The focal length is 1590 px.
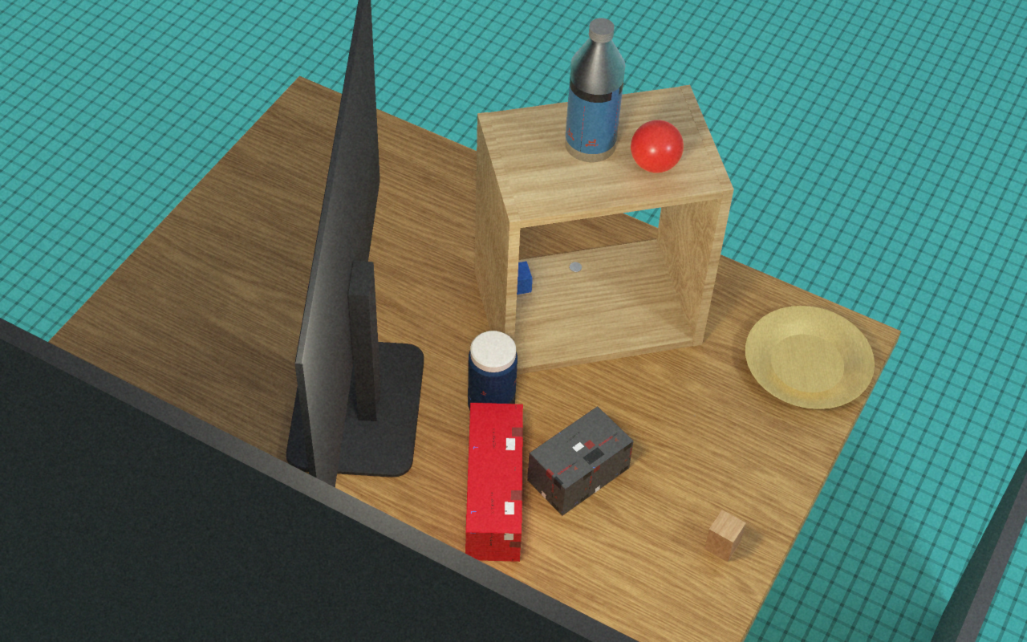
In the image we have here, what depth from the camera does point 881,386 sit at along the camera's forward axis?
10.022 ft

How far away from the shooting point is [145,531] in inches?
67.49

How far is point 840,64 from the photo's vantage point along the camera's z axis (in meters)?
3.616

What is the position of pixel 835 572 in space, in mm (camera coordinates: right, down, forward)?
(568, 444, 2799)

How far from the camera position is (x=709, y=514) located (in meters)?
2.093

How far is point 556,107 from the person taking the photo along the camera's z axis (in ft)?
6.875

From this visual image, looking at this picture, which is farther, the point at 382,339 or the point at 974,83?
the point at 974,83

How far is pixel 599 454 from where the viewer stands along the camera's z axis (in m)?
2.066

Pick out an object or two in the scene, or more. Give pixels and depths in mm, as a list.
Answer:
- monitor (351, 310): 1970 mm
- bottle (594, 95): 1944 mm

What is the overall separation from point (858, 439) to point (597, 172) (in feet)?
3.837

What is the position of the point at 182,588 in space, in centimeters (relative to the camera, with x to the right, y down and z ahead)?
(-37.1, 30.0, 178.0)

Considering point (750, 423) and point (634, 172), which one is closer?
point (634, 172)

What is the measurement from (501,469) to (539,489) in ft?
0.266

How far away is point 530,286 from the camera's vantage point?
2289 mm

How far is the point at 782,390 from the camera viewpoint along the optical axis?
86.94 inches

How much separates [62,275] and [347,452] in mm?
1266

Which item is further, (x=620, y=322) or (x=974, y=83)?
(x=974, y=83)

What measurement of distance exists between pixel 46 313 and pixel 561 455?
1.437m
